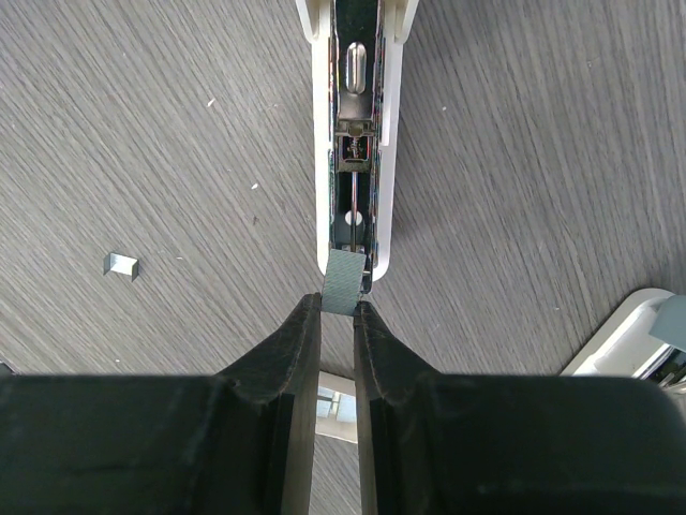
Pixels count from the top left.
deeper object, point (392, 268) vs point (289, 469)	point (392, 268)
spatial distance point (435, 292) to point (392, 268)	2.3 cm
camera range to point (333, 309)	14.1 cm
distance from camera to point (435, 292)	18.9 cm
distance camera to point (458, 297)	19.0 cm
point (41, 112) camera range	15.7 cm
